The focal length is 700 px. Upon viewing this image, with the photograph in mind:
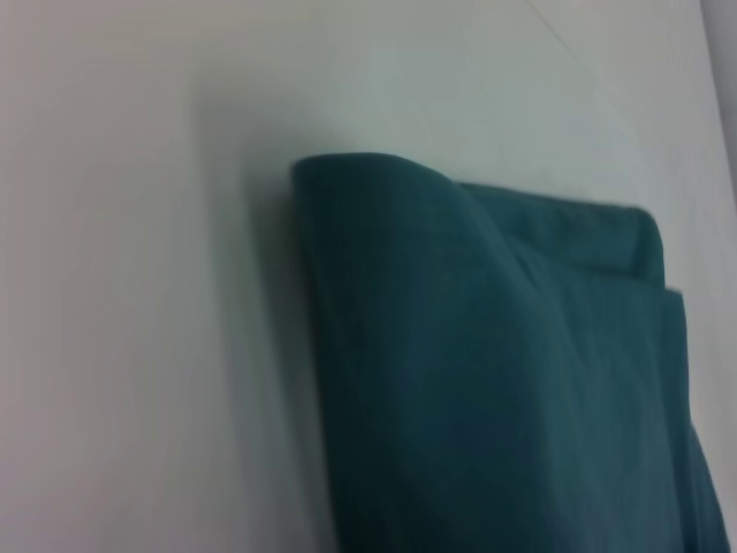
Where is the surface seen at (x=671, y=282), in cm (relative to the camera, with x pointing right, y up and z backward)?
(22.4, -0.1, -51.1)

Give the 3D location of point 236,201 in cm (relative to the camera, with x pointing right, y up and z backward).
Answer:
(-3.3, 2.1, -18.7)

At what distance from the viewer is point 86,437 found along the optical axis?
0.459 ft

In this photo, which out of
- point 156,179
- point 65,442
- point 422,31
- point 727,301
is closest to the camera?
point 65,442

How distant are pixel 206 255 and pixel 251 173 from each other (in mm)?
31

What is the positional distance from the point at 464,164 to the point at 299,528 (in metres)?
0.174

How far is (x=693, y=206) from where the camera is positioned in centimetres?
62.5

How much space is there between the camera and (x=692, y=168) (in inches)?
25.85

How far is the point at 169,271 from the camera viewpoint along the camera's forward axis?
16.6 centimetres

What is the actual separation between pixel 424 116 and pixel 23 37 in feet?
0.530

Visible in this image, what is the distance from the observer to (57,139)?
15.0 centimetres

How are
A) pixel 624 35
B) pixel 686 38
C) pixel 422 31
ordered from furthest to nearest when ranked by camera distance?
pixel 686 38 → pixel 624 35 → pixel 422 31

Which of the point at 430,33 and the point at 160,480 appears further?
the point at 430,33

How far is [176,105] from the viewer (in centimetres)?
17.9

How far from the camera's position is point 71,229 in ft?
0.490

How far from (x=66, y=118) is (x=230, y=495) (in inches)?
3.63

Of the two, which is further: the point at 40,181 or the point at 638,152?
the point at 638,152

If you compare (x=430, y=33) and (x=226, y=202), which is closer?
(x=226, y=202)

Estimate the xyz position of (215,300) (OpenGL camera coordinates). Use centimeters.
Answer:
(-3.6, -0.5, -17.4)

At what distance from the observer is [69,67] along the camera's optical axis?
0.156m

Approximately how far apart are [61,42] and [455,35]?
7.94 inches

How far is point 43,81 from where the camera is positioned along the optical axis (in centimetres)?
15.0

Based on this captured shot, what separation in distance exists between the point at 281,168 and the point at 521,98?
0.198 metres
